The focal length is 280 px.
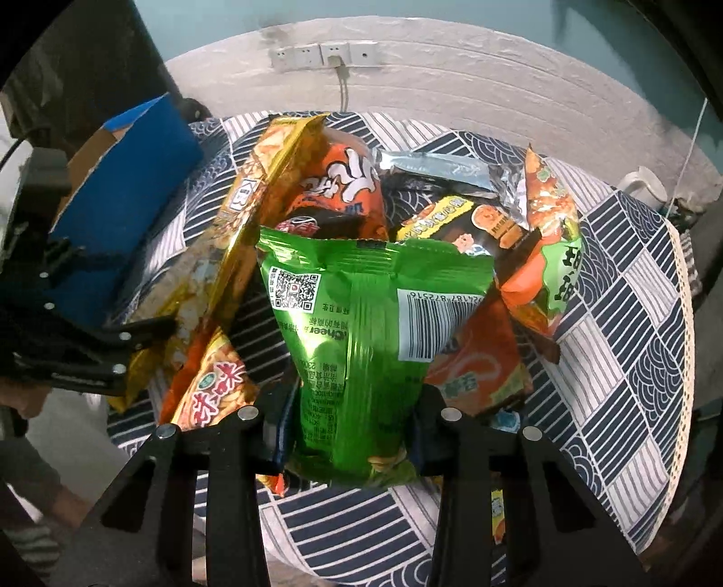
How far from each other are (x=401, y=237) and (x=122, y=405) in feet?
0.87

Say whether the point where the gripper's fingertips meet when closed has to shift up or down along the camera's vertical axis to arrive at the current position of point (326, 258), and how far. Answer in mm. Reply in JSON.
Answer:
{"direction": "up", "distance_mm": 47}

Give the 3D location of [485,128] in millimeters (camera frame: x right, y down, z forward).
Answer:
(390, -473, 637)

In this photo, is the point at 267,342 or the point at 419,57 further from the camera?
the point at 419,57

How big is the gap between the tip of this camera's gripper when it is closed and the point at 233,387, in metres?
0.07

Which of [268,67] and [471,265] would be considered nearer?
[471,265]

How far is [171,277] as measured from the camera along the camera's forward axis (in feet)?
0.59

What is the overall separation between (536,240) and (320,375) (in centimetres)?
16.7

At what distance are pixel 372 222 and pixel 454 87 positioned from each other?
0.69 metres

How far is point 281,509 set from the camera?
136 mm

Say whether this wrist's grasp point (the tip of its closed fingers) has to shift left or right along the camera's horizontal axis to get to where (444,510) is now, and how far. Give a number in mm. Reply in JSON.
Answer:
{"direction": "right", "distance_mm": 20}

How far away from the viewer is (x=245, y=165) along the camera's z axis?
0.18 metres

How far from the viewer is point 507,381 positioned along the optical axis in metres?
0.15

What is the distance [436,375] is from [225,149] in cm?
34.3

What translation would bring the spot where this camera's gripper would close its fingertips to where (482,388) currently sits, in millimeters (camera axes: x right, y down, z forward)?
(82, 24, 24)

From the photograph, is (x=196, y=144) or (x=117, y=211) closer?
(x=117, y=211)

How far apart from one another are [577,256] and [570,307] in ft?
0.22

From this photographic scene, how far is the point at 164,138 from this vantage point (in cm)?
24.0

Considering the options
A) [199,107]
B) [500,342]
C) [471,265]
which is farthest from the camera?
[199,107]

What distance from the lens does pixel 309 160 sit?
0.17m

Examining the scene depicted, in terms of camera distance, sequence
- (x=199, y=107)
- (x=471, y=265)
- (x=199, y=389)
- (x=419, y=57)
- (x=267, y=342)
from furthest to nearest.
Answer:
(x=199, y=107) > (x=419, y=57) > (x=267, y=342) > (x=199, y=389) > (x=471, y=265)

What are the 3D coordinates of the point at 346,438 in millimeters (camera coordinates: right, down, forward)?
(-1, 46, 79)

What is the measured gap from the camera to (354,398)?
7.7 cm

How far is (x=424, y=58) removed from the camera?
0.51m

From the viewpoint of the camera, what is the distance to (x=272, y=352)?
19.8 cm

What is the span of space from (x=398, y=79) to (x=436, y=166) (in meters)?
0.61

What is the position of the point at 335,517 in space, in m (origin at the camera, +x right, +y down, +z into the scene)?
(-0.009, 0.143, 0.134)
